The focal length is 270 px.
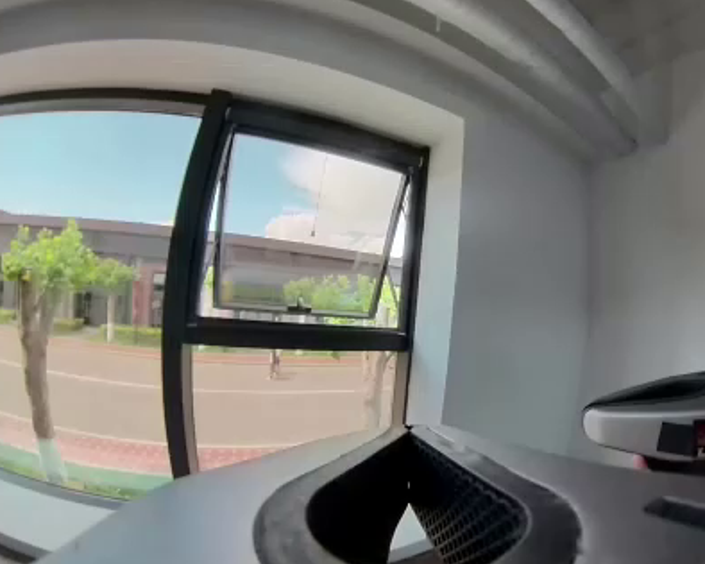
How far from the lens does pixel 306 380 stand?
3.754 feet

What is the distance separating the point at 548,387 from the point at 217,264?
165.3cm

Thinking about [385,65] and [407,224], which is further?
[407,224]

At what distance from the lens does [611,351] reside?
3.357 ft

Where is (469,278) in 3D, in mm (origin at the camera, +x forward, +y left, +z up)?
(896, -412, 15)

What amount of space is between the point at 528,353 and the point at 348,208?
3.471ft

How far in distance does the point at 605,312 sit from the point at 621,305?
0.335 feet

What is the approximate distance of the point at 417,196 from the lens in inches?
45.93

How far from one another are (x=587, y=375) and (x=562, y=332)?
409 mm

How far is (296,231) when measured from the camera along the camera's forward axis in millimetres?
1239

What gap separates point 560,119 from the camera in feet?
3.234

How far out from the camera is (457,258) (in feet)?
2.909

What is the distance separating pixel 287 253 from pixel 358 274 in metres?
0.359

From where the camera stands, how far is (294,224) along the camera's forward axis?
4.038 feet

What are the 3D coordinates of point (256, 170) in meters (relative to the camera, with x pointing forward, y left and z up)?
(1.144, 0.424, 0.479)

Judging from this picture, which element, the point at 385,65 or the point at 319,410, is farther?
the point at 319,410

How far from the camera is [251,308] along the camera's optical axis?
4.151ft

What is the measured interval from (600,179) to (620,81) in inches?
27.98

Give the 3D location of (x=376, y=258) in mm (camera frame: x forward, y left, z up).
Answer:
(1358, -119, 118)

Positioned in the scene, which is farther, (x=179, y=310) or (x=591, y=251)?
(x=591, y=251)

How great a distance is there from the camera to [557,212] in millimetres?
1094
